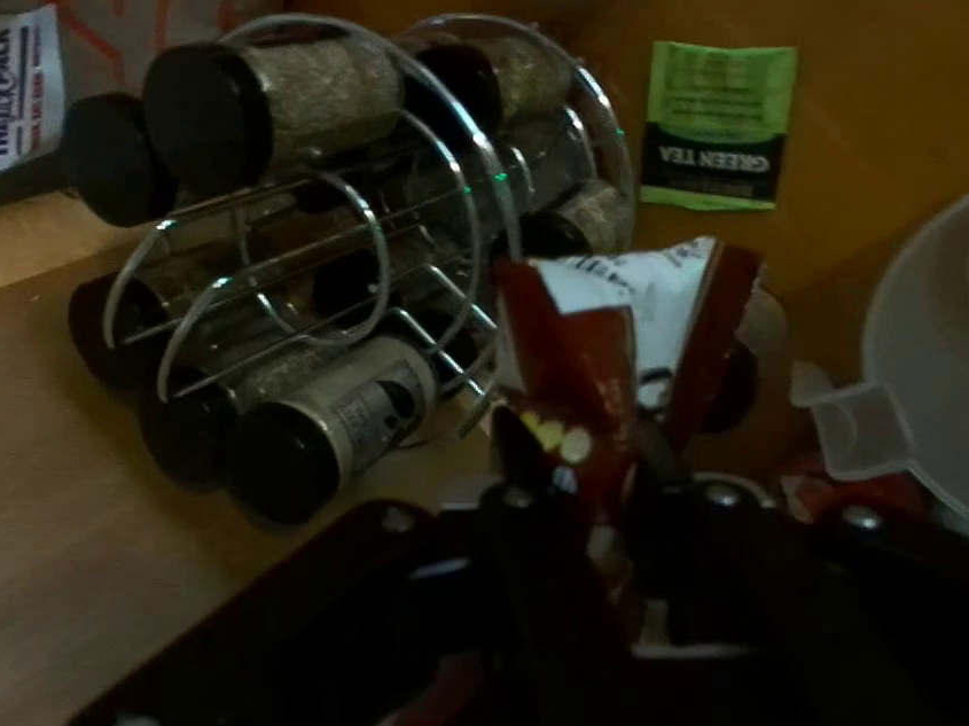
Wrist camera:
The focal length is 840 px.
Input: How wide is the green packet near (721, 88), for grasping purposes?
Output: 6.4 centimetres
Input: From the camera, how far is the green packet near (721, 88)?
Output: 39.4 centimetres
